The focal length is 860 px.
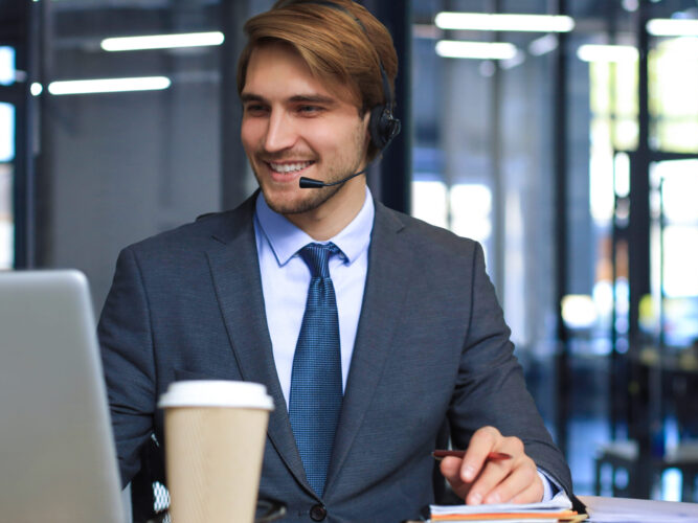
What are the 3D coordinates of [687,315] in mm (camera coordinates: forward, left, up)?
(6444, -2516, -401)

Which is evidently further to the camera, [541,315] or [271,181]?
[541,315]

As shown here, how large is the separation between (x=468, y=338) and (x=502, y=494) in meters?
0.49

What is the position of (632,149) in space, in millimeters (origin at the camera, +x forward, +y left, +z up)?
(5956, -1954, 776)

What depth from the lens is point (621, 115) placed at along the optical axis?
681 centimetres

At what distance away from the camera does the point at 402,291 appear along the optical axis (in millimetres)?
1461

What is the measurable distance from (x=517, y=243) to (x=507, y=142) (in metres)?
0.78

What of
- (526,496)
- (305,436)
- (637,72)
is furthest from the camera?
(637,72)

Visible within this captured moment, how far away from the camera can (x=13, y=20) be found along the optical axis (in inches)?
115

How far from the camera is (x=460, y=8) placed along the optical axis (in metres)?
6.36

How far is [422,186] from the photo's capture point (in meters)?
6.31

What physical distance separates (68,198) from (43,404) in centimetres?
246

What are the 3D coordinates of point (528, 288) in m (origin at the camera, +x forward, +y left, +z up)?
(6.57, -1.37, -0.20)

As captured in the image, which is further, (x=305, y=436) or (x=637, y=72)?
(x=637, y=72)

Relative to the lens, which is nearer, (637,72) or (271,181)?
(271,181)

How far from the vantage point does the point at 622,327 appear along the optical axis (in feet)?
19.8

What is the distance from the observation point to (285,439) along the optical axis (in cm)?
126

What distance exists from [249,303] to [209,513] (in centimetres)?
69

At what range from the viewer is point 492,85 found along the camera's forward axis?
665cm

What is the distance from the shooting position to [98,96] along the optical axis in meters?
3.06

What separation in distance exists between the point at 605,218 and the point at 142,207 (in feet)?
14.6

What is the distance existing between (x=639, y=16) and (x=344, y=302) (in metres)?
5.59

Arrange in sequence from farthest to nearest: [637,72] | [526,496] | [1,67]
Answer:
[637,72] > [1,67] > [526,496]
